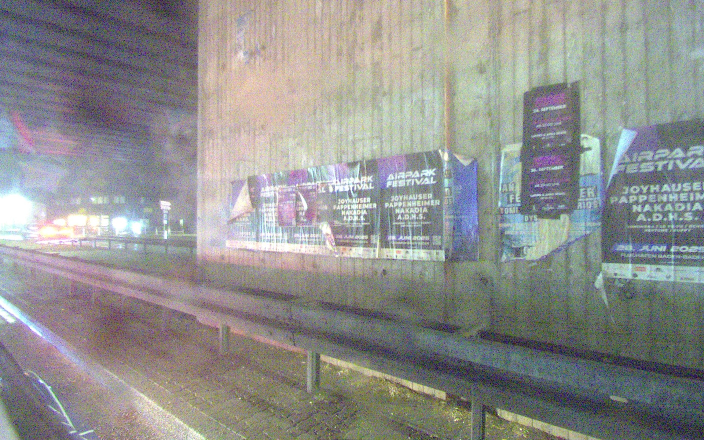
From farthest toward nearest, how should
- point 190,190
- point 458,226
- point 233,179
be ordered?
point 190,190
point 233,179
point 458,226

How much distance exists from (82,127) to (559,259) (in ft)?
52.7

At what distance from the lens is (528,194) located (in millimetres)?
2381

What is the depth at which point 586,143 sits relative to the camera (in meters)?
2.17

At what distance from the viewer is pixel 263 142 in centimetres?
415

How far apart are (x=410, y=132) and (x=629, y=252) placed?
164 centimetres

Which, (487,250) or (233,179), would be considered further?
(233,179)

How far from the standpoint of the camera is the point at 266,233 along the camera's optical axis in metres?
4.09

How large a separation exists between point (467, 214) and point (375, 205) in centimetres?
79

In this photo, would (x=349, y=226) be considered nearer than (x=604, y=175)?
No

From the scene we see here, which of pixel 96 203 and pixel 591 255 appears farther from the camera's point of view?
pixel 96 203

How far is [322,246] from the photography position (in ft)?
11.5

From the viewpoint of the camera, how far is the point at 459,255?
2673 mm

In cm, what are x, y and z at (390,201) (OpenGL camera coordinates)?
(36, 14, -303)

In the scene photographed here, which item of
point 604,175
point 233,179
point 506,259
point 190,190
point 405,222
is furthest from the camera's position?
point 190,190

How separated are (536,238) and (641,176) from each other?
0.62 metres

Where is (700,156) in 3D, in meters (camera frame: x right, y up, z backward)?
(1.82, 0.31, -1.88)

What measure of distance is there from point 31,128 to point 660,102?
17.8 meters

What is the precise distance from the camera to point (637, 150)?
6.65 feet

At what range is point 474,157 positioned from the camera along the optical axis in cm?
265

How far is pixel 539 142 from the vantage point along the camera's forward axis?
7.66ft

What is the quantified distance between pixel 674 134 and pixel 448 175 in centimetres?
127

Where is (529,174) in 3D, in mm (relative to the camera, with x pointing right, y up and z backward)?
(1195, 282, -2394)
